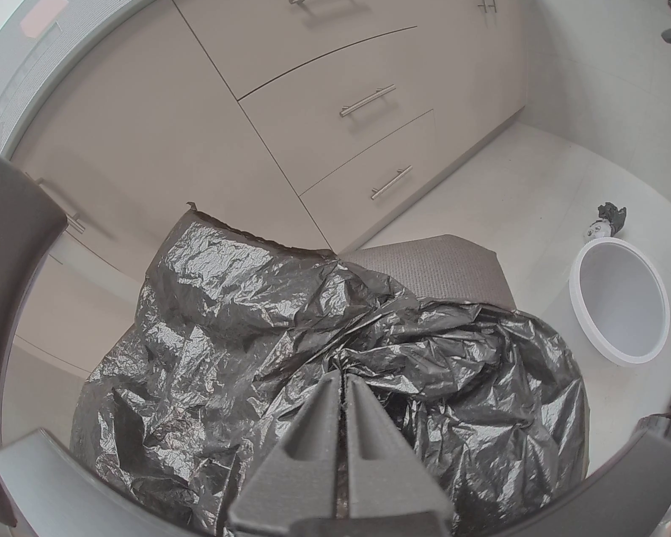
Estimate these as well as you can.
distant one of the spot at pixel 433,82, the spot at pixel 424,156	the spot at pixel 424,156
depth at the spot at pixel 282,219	46.4 cm
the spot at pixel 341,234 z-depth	58.8 cm
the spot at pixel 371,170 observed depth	50.9 cm
